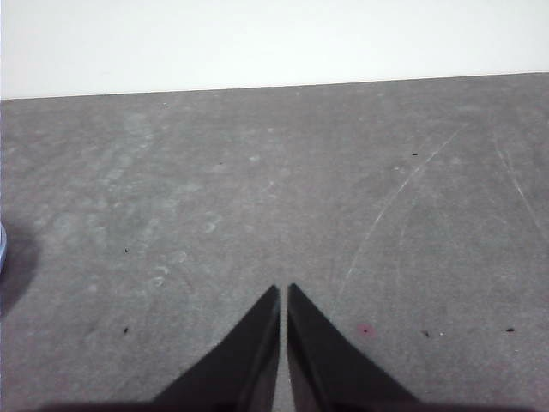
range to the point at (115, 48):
25.4 inches
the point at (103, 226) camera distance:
14.1 inches
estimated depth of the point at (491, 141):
18.4 inches
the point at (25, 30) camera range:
24.8 inches
